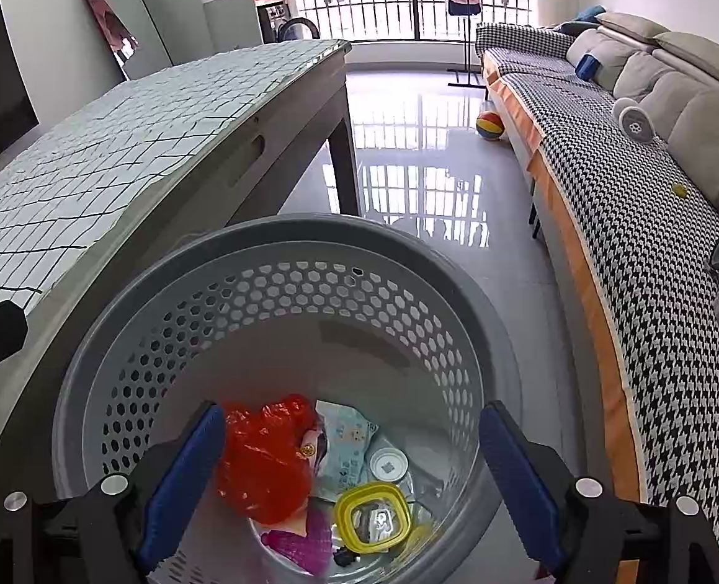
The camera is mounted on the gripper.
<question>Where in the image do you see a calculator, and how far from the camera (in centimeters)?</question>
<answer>I'd need a view that shows the calculator, and this one doesn't.</answer>
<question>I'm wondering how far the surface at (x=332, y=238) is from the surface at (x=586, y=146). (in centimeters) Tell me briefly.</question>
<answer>Just about 98.1 centimeters.</answer>
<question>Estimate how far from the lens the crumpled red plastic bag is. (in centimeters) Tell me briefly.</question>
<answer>Roughly 26.3 centimeters.</answer>
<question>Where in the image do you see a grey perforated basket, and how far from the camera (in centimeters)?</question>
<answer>(x=289, y=228), 26.8 centimeters</answer>
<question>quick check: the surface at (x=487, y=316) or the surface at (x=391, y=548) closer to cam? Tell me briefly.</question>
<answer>That's the surface at (x=487, y=316).</answer>
